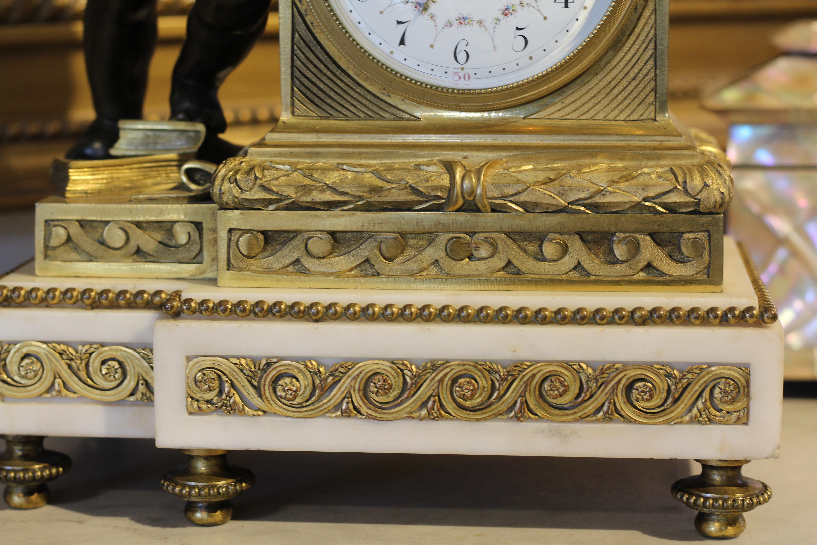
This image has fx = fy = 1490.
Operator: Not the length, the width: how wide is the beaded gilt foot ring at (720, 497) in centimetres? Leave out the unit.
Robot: 2.8
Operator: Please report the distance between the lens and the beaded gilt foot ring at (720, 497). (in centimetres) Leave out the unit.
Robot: 41.8
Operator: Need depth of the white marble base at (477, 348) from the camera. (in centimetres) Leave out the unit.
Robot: 41.5
